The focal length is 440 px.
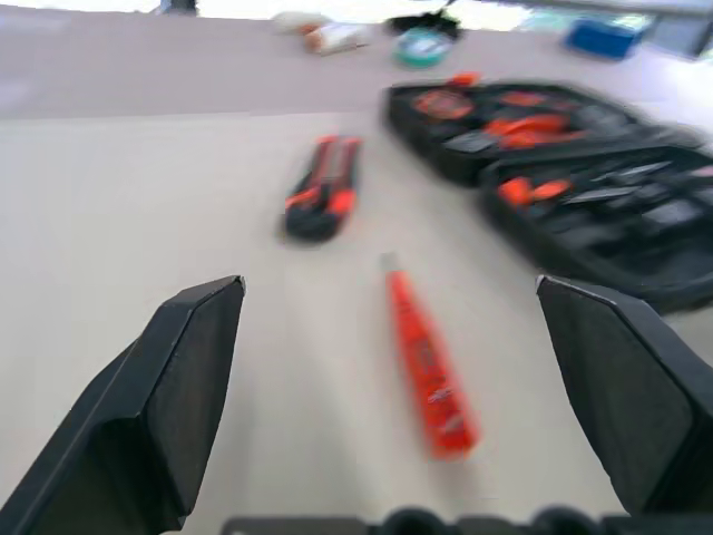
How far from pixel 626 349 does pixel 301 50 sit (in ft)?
1.743

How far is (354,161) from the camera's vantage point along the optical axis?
0.996 ft

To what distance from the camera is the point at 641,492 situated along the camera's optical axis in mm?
68

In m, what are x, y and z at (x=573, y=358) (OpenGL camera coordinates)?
(0.044, -0.018, -0.088)

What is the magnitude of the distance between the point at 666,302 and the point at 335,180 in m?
0.193

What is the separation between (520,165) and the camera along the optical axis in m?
0.300

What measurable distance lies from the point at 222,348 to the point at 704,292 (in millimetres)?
256

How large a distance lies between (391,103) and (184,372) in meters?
0.331

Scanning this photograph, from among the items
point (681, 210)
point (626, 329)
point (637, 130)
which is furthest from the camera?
point (637, 130)

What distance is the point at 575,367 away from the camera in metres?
0.087

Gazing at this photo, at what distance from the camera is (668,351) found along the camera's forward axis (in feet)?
0.215

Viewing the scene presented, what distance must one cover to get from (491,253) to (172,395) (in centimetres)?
22.2

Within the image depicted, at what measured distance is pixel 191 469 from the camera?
7.1cm

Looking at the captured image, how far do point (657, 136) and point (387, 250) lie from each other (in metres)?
0.293

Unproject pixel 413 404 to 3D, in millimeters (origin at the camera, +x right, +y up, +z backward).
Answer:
(23, -55, -175)

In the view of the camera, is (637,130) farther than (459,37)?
No

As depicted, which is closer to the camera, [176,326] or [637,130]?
[176,326]

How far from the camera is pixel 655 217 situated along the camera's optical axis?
280mm

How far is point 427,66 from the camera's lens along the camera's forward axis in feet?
1.747

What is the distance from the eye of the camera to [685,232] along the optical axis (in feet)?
0.917

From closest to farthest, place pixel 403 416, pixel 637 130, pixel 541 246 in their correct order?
pixel 403 416 → pixel 541 246 → pixel 637 130

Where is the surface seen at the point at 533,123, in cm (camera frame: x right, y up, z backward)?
(14.6, 11.9, -35.9)

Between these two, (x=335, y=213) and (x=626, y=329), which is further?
(x=335, y=213)
